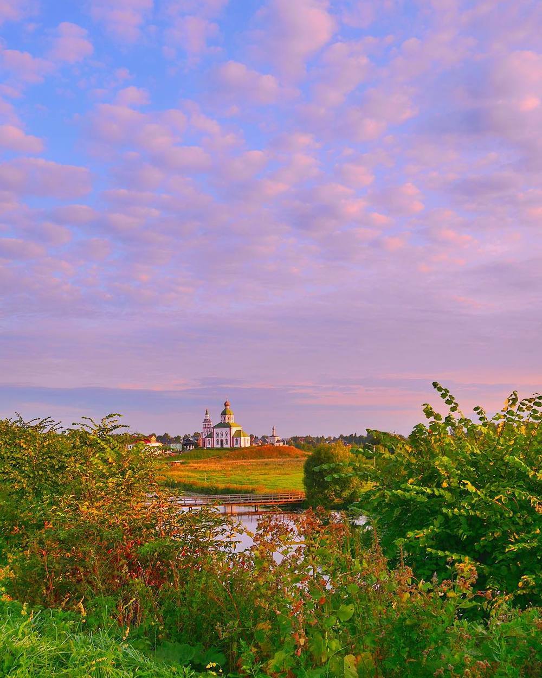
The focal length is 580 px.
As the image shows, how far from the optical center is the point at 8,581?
668cm

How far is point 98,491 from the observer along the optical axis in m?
7.94

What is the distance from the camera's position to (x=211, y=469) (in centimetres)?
6456

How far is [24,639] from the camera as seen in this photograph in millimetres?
3855

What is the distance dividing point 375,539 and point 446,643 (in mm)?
1477

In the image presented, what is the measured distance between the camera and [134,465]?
1018cm

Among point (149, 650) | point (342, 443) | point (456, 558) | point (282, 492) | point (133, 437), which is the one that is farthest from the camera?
point (282, 492)

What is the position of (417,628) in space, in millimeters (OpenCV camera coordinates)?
(936, 1856, 3723)

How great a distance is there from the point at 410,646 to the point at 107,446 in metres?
8.36

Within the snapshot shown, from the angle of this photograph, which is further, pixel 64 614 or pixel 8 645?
pixel 64 614

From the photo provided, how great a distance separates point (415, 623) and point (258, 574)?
132cm

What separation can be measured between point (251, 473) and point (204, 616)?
60168mm

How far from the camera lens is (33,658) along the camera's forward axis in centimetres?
361

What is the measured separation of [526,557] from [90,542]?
14.9 ft

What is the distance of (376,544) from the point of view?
506 centimetres

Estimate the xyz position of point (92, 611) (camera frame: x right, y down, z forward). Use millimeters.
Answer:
(-1609, 2449, 5234)

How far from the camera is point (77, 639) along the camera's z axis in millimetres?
4082

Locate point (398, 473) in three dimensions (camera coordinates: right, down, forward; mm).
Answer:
(1598, 1686, 7305)

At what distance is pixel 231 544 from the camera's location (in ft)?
20.7

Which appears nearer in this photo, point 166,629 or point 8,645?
point 8,645

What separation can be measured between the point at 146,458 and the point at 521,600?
667 cm

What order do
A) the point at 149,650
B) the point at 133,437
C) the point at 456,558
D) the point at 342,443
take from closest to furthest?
the point at 149,650, the point at 456,558, the point at 133,437, the point at 342,443

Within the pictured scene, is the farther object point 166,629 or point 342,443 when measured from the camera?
point 342,443
